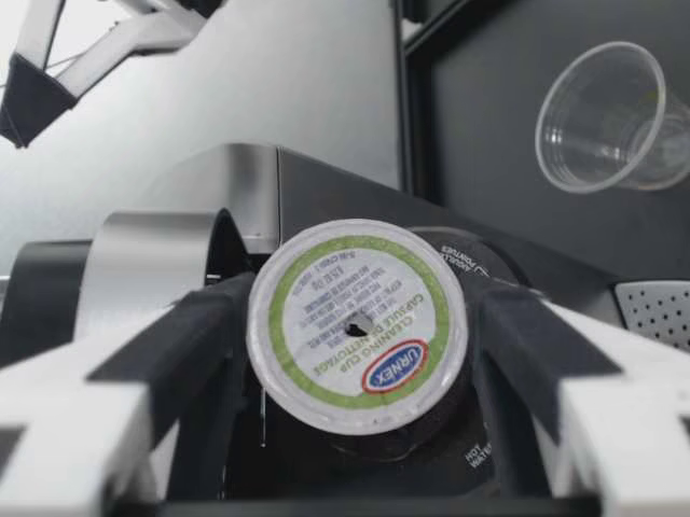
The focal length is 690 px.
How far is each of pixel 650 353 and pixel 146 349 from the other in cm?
5.7

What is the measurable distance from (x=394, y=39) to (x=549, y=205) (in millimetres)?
259

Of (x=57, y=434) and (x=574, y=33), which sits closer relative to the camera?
(x=57, y=434)

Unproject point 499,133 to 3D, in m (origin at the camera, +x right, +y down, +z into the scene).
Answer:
(0.105, -0.097, 0.544)

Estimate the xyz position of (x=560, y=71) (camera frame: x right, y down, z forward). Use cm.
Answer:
(13.9, -13.2, 49.5)

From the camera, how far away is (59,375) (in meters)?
0.07

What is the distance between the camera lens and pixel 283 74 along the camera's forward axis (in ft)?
2.20

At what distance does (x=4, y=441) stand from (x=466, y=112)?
0.55 m

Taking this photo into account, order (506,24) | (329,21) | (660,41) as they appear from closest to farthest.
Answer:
(660,41), (506,24), (329,21)

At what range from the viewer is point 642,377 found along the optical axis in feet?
0.23

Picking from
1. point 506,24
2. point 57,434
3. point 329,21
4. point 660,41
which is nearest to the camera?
point 57,434

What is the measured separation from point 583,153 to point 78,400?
0.44 metres

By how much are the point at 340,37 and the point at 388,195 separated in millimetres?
422

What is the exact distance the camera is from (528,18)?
0.53 meters

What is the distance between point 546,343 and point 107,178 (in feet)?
1.78

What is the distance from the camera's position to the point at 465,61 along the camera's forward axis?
58.9cm

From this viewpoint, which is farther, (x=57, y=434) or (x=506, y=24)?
(x=506, y=24)

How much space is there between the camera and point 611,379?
0.230ft

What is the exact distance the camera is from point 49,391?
0.225 ft

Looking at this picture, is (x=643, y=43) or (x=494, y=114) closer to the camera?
(x=643, y=43)

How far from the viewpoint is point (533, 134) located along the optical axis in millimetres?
512

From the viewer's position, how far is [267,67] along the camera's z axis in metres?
0.67

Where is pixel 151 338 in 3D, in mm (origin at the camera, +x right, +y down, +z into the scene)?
(-26, 10, 83)
